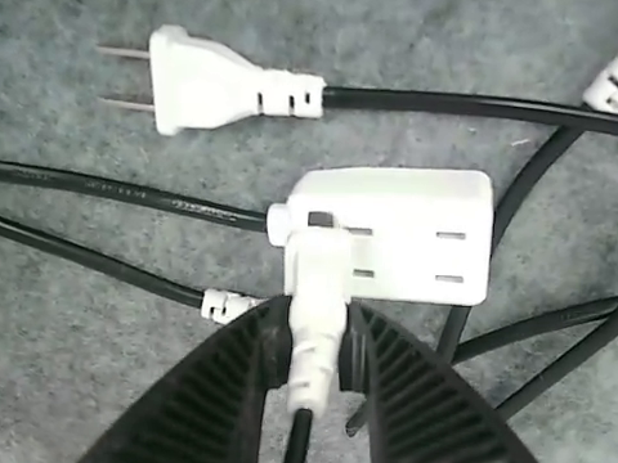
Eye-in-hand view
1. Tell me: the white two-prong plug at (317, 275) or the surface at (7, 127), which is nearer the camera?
Closer: the white two-prong plug at (317, 275)
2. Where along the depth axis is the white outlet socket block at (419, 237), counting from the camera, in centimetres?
Depth: 14.1 centimetres.
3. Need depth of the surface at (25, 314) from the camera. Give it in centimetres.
Estimated at 19.0 centimetres.
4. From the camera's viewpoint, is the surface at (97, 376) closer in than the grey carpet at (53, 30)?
No
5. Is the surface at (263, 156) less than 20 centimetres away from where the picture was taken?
Yes
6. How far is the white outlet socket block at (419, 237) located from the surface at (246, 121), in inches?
Estimated: 2.1 inches.
